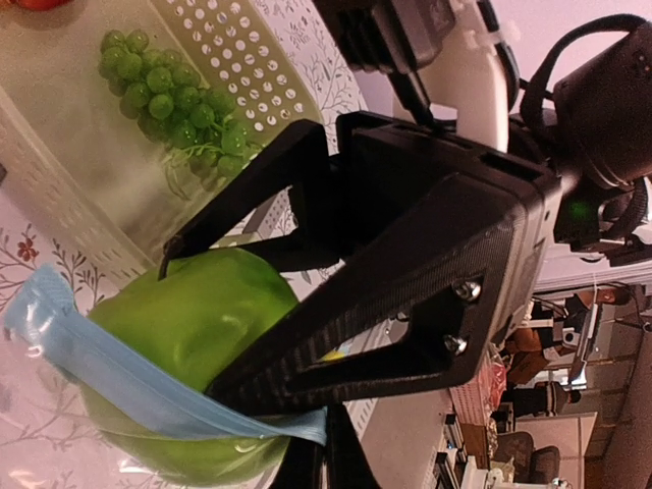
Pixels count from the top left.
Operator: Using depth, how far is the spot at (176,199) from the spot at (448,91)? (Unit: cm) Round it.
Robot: roughly 22 cm
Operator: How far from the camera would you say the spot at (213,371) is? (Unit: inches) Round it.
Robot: roughly 3 in
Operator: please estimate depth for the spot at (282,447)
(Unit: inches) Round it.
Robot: roughly 3 in
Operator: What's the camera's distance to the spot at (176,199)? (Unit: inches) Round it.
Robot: roughly 10 in
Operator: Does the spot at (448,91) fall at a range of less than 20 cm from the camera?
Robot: yep
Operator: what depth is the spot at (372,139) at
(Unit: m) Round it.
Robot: roughly 0.11 m
